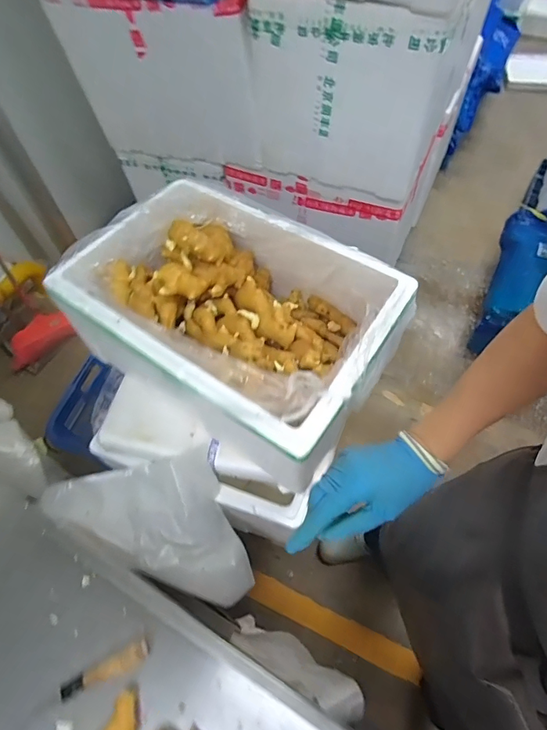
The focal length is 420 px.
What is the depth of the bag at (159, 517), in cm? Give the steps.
Edges: (43, 512), (212, 468)
Real size ≈ 31.8 cm
Apparent size = √((212 − 43)² + (512 − 468)²) = 175 px
Distance = focal length × real size / apparent size = 420 × 31.8 / 175 = 76.3 cm
